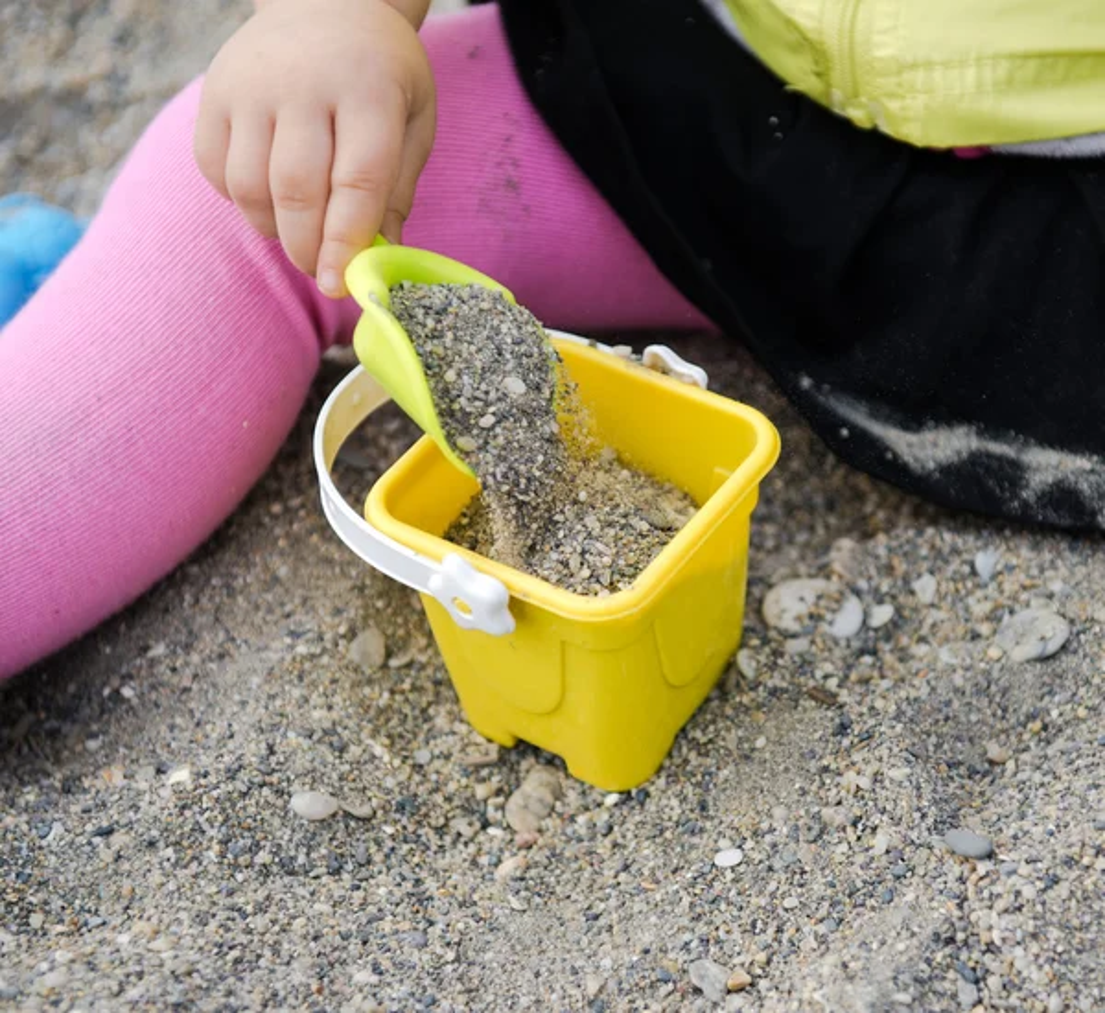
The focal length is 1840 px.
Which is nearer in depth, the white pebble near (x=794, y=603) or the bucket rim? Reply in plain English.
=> The closer one is the bucket rim.
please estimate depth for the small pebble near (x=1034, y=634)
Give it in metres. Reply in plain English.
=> Looks like 0.685m.
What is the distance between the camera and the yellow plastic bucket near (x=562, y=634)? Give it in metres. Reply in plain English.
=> The yellow plastic bucket near (x=562, y=634) sits about 0.602m away.
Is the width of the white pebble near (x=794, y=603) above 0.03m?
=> no
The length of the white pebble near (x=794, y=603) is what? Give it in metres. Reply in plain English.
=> 0.030m end to end.
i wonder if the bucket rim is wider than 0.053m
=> yes
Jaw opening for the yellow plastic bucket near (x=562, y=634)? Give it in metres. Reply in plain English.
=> About 0.114m across.
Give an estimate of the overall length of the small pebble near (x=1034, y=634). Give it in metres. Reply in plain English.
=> 0.028m or so.
